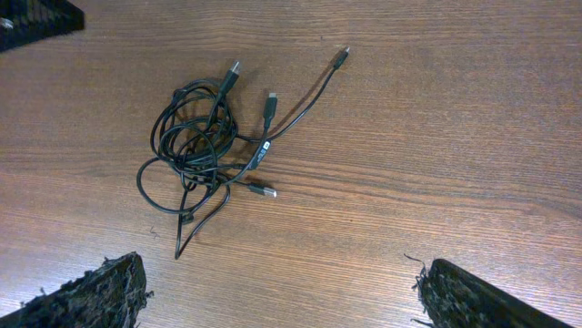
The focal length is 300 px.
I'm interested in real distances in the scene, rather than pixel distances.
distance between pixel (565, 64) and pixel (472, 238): 195 mm
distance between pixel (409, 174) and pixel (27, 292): 474 mm
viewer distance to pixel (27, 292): 362 mm
